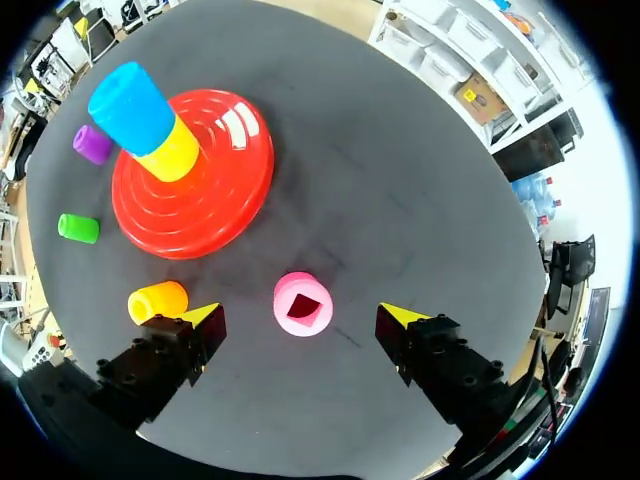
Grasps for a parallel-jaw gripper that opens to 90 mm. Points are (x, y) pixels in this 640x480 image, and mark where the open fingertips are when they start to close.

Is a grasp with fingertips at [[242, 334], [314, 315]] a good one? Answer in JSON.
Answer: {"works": false, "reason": "finger_hits_object"}

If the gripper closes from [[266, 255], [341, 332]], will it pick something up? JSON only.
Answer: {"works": true}

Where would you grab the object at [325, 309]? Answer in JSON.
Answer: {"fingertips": [[263, 309], [337, 289]]}

